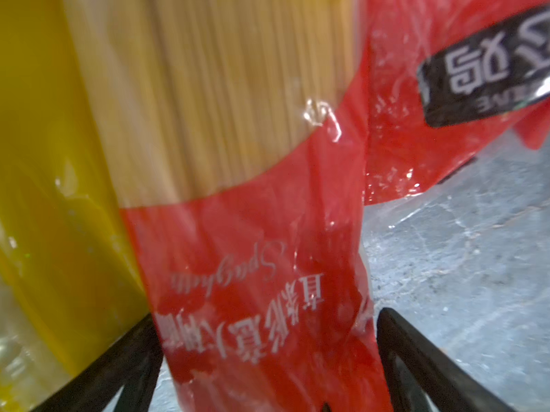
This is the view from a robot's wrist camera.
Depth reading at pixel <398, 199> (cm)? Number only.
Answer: 10.2
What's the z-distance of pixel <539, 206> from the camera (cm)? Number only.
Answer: 11.2
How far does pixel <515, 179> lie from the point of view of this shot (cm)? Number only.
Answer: 10.8
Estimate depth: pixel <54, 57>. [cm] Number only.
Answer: 6.2
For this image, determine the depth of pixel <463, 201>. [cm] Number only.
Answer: 10.7
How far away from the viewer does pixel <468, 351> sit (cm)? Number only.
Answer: 12.6
